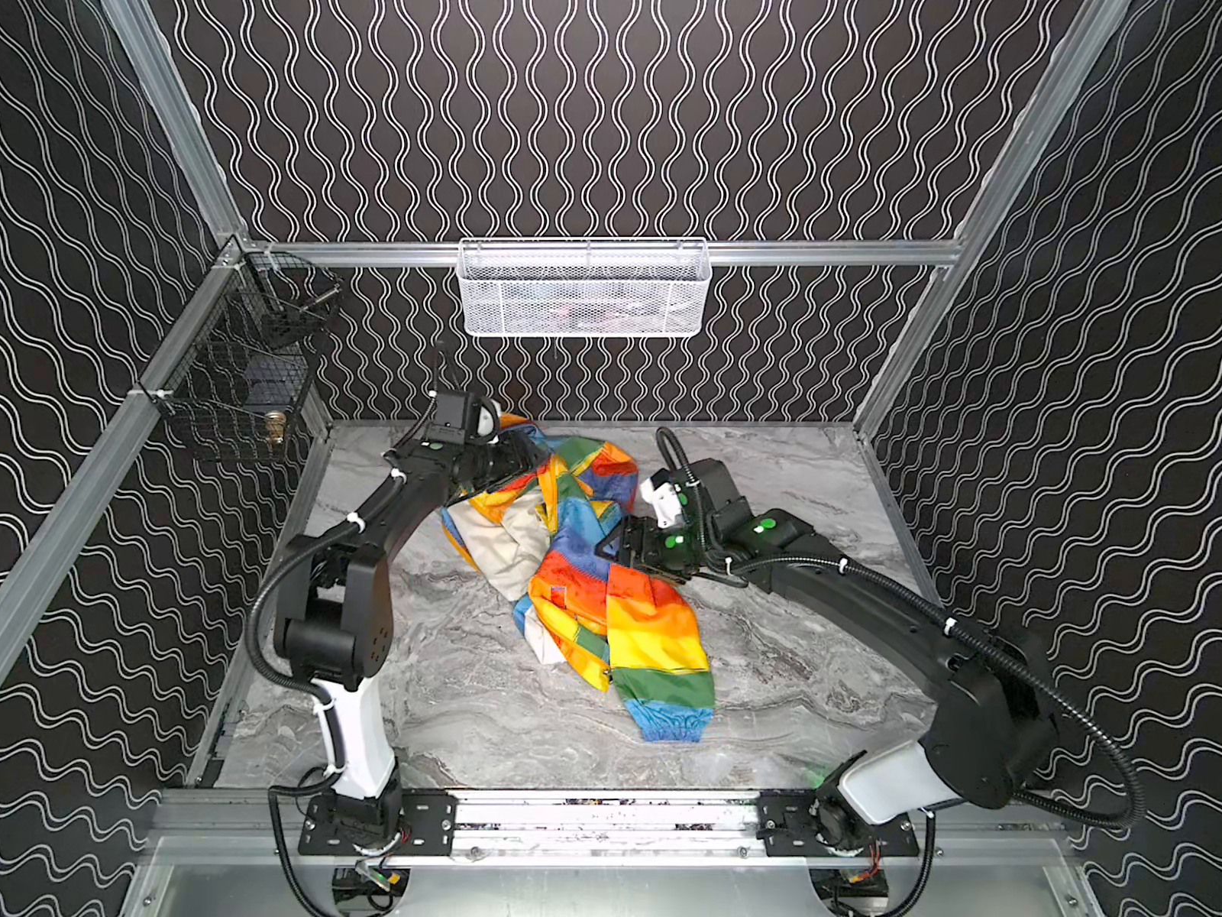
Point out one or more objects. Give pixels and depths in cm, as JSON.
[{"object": "aluminium front rail", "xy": [540, 831], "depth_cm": 76.2}, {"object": "brass object in basket", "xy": [276, 419], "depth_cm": 82.0}]
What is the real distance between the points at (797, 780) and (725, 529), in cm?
42.4
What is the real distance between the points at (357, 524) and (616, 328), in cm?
55.5
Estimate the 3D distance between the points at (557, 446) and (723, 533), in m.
0.50
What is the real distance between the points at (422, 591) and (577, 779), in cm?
39.1
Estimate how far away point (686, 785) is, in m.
0.79
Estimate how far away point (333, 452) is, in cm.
117.5
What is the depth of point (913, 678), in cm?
48.3
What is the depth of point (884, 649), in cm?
50.1
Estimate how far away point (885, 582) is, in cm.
50.6
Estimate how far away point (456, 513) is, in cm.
103.6
